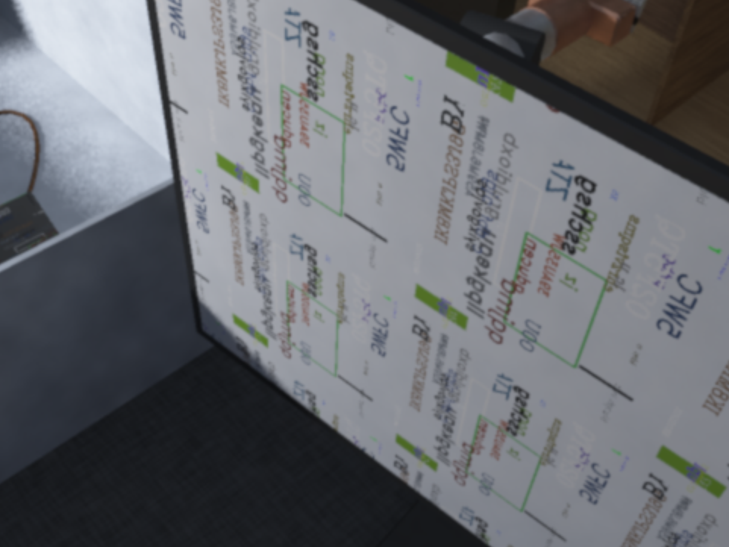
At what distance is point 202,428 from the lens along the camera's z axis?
2.690 ft

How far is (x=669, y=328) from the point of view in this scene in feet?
1.225

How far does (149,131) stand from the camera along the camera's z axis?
1.041 metres

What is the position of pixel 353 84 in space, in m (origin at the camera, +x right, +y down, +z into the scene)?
(-0.004, -0.087, 0.422)

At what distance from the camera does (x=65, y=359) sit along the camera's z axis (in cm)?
74.3

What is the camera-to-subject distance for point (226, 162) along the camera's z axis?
0.539 metres

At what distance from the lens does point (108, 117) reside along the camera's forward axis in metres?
1.087

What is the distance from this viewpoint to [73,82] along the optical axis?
1.126 meters

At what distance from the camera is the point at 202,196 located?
1.911 ft

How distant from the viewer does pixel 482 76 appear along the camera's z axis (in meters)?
0.365

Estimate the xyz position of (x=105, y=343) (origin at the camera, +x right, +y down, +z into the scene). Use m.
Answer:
(-0.210, 0.057, 0.765)
